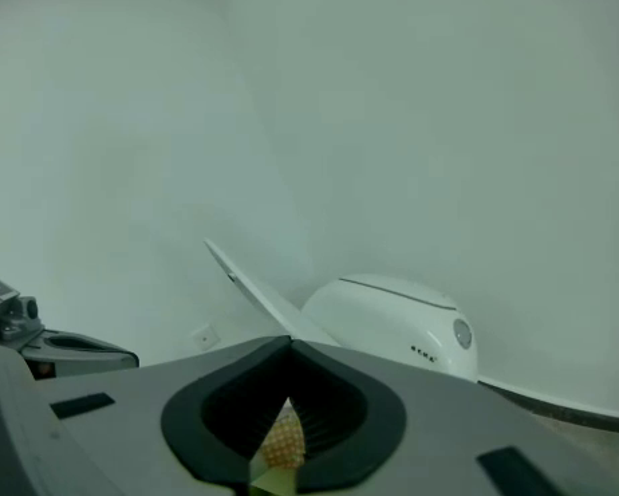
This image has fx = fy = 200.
> Under 79 centimetres from the camera, the spot at pixel (122, 177)? (yes/no)
Yes.
> Under 97 centimetres from the camera, the spot at pixel (252, 204)? (yes/no)
Yes.
> Under 40 centimetres from the camera, the spot at pixel (225, 189)? (yes/no)
No.
> Under 100 centimetres from the camera, the spot at pixel (118, 201)? (yes/no)
Yes.
> Under 100 centimetres from the camera, the spot at pixel (410, 174)? (yes/no)
Yes.
> Under 20 centimetres from the camera, the spot at pixel (148, 223)? (yes/no)
No.
> Along the viewing direction, how far away is the spot at pixel (138, 313)? In centimeters, please. No need to be exact.
53
